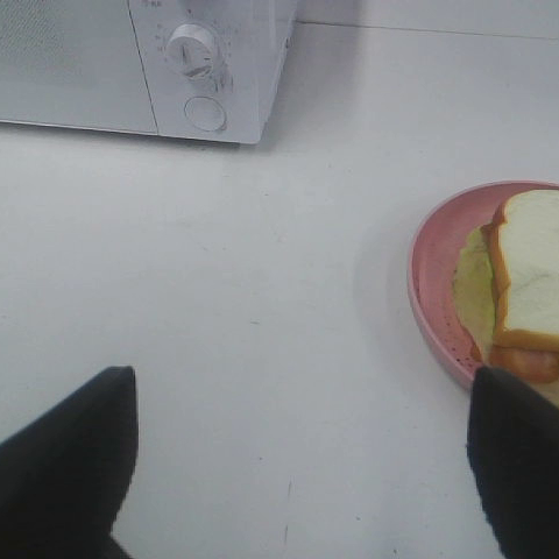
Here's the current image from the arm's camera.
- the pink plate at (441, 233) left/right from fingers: right: 113 mm
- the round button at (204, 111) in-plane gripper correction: left: 79 mm, then up: 11 mm
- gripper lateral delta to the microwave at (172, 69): left: 99 mm
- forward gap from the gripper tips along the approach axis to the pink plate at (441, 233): 327 mm
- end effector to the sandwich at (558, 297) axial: 238 mm
